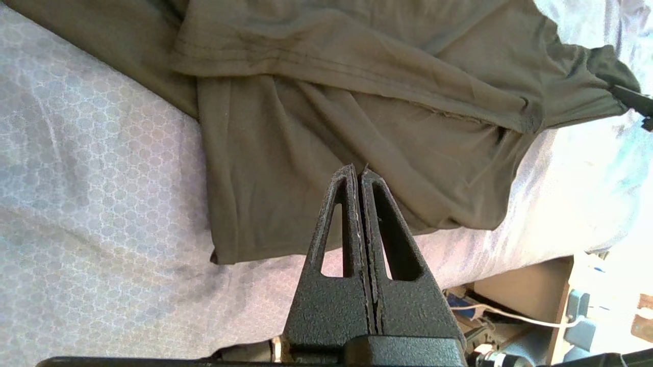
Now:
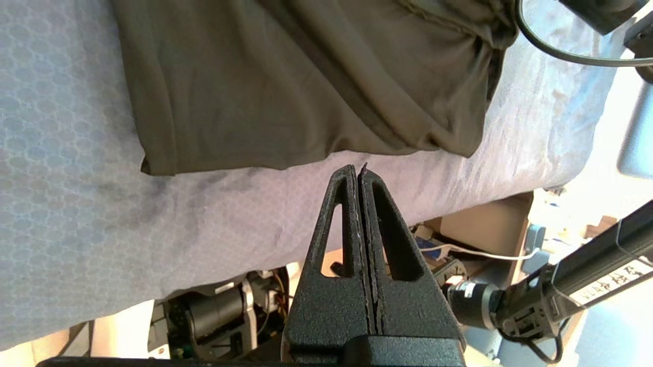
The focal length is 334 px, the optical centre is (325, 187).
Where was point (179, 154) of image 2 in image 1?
[239, 248]
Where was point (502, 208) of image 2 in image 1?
[541, 270]
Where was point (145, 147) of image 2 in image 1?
[215, 242]
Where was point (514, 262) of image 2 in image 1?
[555, 329]
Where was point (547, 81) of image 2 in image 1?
[577, 155]
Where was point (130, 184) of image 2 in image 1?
[198, 266]
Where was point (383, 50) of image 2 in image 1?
[408, 148]
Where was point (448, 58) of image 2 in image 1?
[469, 147]
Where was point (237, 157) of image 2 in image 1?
[282, 247]
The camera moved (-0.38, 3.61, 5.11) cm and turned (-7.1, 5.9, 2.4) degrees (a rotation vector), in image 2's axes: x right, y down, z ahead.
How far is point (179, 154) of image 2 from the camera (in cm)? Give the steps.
Same point in image 1: (239, 248)
Lens distortion: small
Without the rotation = (239, 248) rotated by (7.1, -5.9, -2.4) degrees = (205, 212)
Disparity in y = 212 − 154 = 58 px
Pixels from centre = 212 − 187 = 25 px
Depth = (focal length × move down − pixels from centre × move ahead) ÷ disparity = (334 × 3.61 − 25 × 5.11) ÷ 58 = (1205.74 − 127.75) ÷ 58 = 1077.99 ÷ 58 = 18.6 cm
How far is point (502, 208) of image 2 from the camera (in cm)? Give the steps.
Same point in image 1: (541, 270)
Lens distortion: small
Without the rotation = (541, 270) rotated by (7.1, -5.9, -2.4) degrees = (494, 216)
Disparity in x = 494 − 502 = -8 px, too small to triangulate
Depth by eye ≈ 128.2 cm
